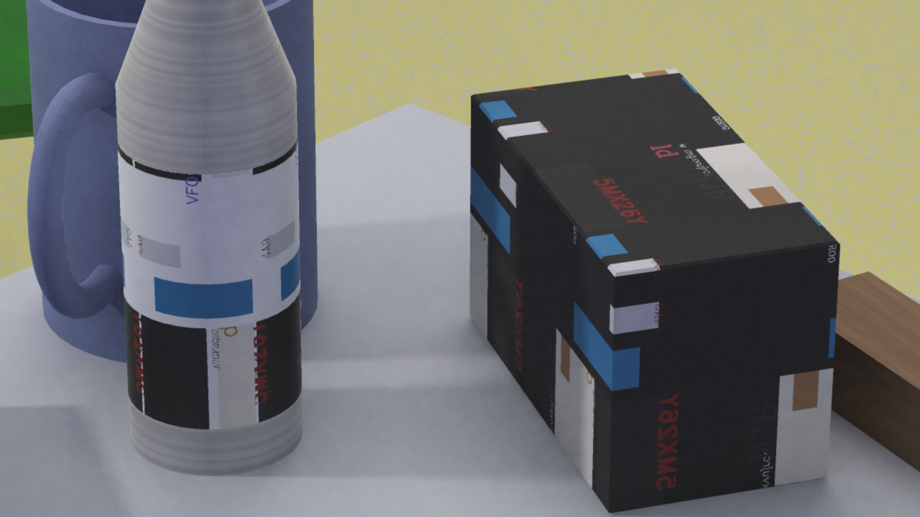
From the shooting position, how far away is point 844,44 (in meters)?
3.341

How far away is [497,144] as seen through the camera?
105.3 centimetres

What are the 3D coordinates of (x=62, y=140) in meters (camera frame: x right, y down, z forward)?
(-0.112, -0.033, 1.018)

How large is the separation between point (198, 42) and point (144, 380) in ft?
0.343

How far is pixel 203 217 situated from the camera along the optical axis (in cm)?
98.1

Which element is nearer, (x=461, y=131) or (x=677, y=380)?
(x=677, y=380)

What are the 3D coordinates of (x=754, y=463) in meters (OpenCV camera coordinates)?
(0.082, 0.057, 1.007)

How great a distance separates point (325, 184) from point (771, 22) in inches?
87.93

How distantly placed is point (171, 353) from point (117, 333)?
0.075 m

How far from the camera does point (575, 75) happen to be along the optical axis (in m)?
3.277

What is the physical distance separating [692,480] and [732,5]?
2.448 meters

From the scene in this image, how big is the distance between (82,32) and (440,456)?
0.158 metres

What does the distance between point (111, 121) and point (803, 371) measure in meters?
0.211

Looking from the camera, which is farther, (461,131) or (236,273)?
(461,131)

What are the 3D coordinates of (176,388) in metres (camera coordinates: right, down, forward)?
(-0.079, 0.036, 1.007)

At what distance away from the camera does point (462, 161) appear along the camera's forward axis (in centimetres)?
120.4

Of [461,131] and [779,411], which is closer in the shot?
[779,411]

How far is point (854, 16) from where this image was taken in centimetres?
340.0

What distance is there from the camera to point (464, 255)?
1.142 meters

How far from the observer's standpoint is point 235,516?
0.998 meters

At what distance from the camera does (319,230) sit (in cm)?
115.7
